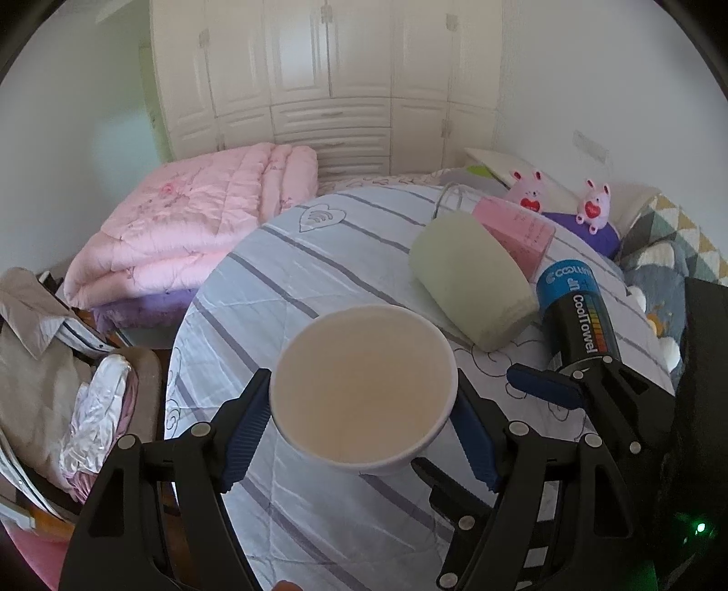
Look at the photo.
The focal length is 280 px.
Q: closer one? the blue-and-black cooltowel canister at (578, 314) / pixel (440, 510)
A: Pixel (440, 510)
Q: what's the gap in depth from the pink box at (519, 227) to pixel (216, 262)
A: 46.6 cm
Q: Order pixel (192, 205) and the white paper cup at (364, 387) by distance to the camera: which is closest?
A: The white paper cup at (364, 387)
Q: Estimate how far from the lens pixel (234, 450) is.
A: 6.9 cm
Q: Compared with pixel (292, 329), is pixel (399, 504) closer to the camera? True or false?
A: True
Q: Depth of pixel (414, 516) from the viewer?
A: 12.5 cm
